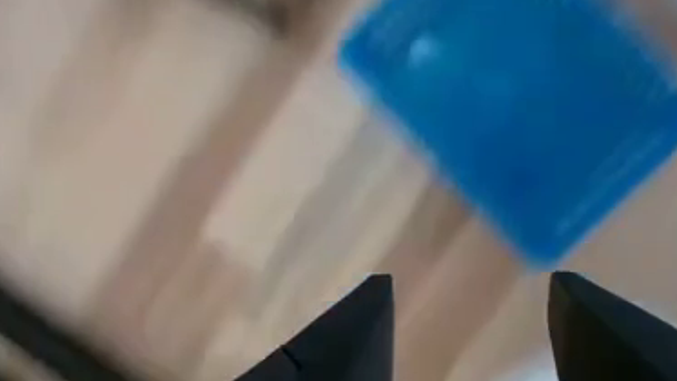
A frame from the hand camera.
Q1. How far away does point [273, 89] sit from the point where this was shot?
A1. Maybe 36.5 centimetres.

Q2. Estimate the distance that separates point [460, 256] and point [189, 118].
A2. roughly 18.6 centimetres

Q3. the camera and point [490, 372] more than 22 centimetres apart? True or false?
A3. true

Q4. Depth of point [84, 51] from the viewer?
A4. Point [84, 51] sits about 38.9 centimetres away.

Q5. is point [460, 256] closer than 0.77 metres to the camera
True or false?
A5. true

